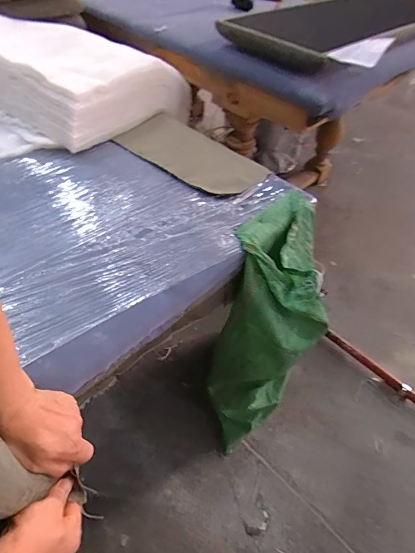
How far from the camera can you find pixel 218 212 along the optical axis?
760 mm

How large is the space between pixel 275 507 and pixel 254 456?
5.35 inches

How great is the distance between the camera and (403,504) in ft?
3.19

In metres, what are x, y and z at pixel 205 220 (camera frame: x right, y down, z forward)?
(-0.004, -0.121, 0.748)

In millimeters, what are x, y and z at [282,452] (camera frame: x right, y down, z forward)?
(229, 536, 1056)

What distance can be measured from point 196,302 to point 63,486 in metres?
0.34

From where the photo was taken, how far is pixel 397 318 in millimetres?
1364

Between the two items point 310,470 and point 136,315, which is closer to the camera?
point 136,315

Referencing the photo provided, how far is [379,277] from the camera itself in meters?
1.53

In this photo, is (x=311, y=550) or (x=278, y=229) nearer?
(x=278, y=229)

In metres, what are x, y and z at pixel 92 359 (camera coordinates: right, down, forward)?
(-0.177, 0.128, 0.536)

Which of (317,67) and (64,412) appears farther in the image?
(317,67)

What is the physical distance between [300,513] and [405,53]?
1482 millimetres

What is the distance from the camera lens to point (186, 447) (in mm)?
1039

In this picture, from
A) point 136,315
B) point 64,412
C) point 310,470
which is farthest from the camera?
point 310,470

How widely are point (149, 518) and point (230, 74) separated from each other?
4.411ft

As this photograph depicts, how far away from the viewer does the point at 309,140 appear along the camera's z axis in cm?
190.4

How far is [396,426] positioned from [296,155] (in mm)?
1418

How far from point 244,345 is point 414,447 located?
0.71 meters

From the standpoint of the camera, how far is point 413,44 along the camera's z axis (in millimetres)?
1191

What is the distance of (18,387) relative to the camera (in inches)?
16.35

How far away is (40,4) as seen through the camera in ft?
3.98

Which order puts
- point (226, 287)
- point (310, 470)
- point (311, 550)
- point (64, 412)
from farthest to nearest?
point (310, 470) > point (311, 550) > point (226, 287) > point (64, 412)
